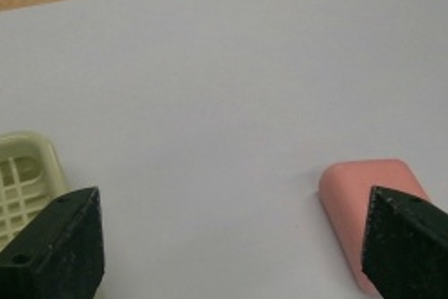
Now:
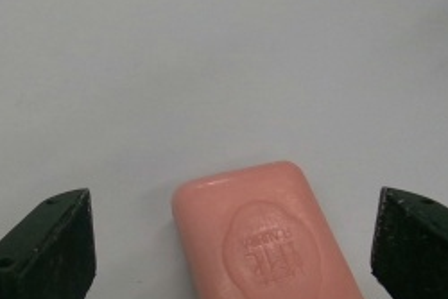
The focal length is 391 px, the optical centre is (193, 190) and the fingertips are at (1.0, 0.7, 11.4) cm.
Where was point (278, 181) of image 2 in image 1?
[394, 169]
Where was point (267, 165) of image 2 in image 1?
[386, 159]
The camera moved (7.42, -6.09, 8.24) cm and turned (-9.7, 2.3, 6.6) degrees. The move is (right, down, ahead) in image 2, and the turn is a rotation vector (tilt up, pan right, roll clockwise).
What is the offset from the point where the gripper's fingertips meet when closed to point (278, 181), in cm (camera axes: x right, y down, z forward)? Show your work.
Same point in image 1: (394, 169)
Lens distortion: small
With the camera's turn undone = (394, 169) rotated by (9.7, -2.3, -6.6) degrees = (372, 80)
Disparity in y = 80 - 181 = -101 px
Pixels from centre = 80 - 190 = -110 px
Depth = (focal length * move down - pixels from centre * move ahead) / disparity = (391 * (-6.09) - (-110) * 8.24) / (-101) = (-2381.19 - (-906.4)) / (-101) = -1474.79 / (-101) = 14.6 cm
Right of the camera = (x - centre x) * depth / focal length = (278 - 193) * 14.6 / 391 = 3.2 cm
Down from the camera = (y - centre y) * depth / focal length = (181 - 190) * 14.6 / 391 = -0.3 cm
Offset = (right, down, depth) - fingertips = (3.2, -0.3, 14.6) - (1.0, 0.7, 11.4) = (2.2, -1.0, 3.2) cm
Between the fingers? no
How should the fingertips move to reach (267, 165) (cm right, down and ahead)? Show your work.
Same point in image 1: (386, 159)
Lens distortion: small
With the camera's turn undone = (386, 159) rotated by (9.7, -2.3, -6.6) degrees = (364, 70)
Disparity in x = 364 - 267 = 97 px
Pixels from centre = 364 - 193 = 171 px
Depth = (focal length * move right - pixels from centre * move ahead) / disparity = (391 * 7.42 - 171 * 8.24) / 97 = (2901.22 - 1409.04) / 97 = 1492.18 / 97 = 15.4 cm
Right of the camera = (x - centre x) * depth / focal length = (267 - 193) * 15.4 / 391 = 2.9 cm
Down from the camera = (y - centre y) * depth / focal length = (165 - 190) * 15.4 / 391 = -1.0 cm
Offset = (right, down, depth) - fingertips = (2.9, -1.0, 15.4) - (1.0, 0.7, 11.4) = (1.9, -1.7, 4.0) cm
Between the fingers? no
